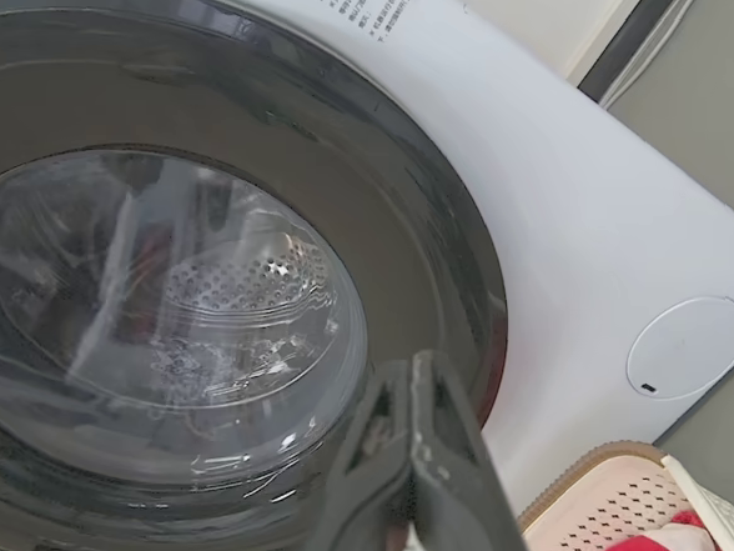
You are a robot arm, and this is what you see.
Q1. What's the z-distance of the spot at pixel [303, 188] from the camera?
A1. 0.366 meters

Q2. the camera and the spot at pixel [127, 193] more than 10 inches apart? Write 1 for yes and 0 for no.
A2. 1

